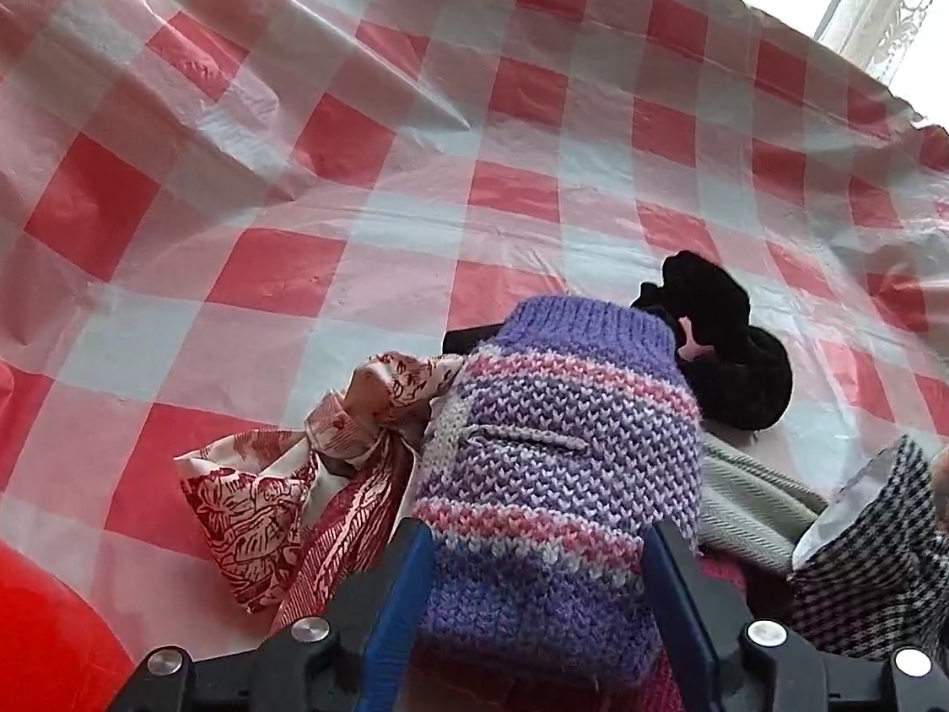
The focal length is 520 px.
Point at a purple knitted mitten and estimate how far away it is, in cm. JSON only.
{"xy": [545, 478], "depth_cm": 12.2}
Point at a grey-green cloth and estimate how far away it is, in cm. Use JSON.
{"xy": [756, 495], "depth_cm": 16.8}
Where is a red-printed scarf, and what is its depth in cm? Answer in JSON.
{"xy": [292, 487], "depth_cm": 13.7}
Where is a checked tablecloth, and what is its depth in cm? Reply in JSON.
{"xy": [292, 166], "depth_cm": 24.9}
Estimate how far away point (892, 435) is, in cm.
26.6
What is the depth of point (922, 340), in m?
0.356
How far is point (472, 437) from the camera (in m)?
0.135
